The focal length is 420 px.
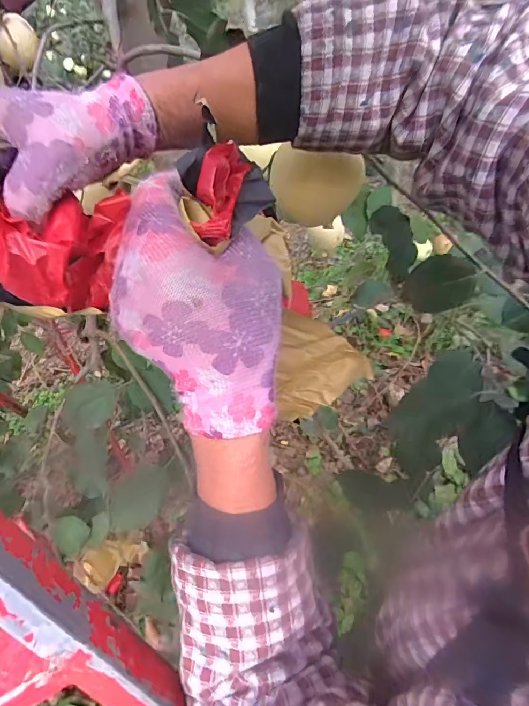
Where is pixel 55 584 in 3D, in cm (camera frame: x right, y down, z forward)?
(-11.7, 12.7, 21.4)

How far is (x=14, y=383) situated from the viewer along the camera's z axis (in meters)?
0.711

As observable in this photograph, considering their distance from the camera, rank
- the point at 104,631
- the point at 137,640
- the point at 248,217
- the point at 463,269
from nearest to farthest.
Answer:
the point at 248,217, the point at 104,631, the point at 137,640, the point at 463,269

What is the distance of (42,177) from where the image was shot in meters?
0.213

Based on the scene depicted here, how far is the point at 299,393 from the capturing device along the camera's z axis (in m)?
0.338

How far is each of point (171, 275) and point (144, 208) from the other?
0.128 ft

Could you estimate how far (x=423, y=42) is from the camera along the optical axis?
10.88 inches

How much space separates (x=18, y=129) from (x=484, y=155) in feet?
0.892

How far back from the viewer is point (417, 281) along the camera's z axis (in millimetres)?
411

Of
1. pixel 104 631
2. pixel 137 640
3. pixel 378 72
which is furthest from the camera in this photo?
pixel 378 72

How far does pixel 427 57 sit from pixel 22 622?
400 millimetres

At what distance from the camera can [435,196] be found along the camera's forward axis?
321 mm

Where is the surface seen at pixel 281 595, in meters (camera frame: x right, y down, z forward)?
(0.005, 0.139, 0.248)

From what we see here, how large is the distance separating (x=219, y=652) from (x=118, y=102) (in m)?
0.335

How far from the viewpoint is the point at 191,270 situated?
0.193m

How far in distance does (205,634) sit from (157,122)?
1.044ft

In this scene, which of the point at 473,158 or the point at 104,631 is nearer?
the point at 104,631

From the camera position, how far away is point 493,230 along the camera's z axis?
305mm

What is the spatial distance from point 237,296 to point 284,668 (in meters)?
0.218

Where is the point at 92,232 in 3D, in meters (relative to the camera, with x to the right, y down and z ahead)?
(-0.122, -0.083, 0.269)

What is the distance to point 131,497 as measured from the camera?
493 millimetres

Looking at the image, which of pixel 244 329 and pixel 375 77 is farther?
pixel 375 77

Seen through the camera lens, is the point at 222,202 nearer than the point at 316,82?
Yes
